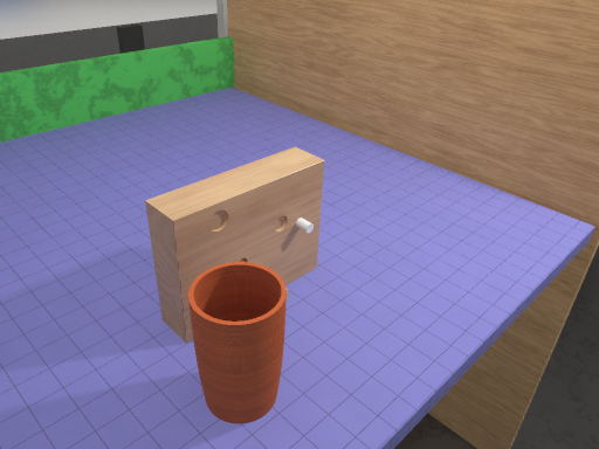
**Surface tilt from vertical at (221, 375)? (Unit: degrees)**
2

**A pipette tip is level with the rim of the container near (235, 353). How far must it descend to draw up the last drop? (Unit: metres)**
0.12

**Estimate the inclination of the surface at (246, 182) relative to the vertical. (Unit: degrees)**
90

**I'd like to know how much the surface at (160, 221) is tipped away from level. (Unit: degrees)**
89

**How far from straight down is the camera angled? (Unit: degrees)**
58

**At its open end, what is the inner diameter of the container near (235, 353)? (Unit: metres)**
0.07

